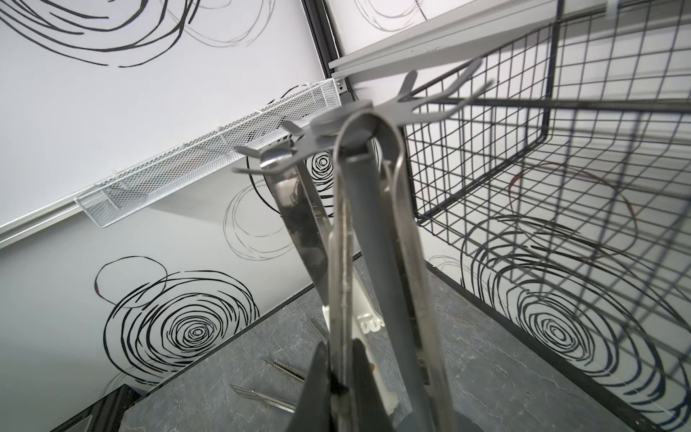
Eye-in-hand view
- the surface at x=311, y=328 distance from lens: 524 mm
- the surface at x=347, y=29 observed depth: 462 mm
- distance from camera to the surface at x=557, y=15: 175 mm
